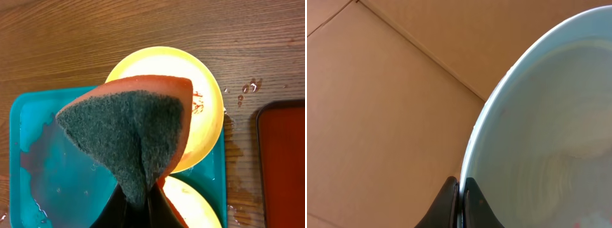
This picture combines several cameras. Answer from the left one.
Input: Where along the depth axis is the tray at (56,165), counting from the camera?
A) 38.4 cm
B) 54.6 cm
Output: A)
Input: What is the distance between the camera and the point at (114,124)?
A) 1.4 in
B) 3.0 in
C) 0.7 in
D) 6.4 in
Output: B)
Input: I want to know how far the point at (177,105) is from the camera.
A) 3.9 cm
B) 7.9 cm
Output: B)
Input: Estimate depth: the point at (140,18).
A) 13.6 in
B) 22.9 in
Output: A)
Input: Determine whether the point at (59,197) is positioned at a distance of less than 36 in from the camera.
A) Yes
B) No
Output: A)
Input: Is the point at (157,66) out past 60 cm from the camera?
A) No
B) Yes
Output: A)
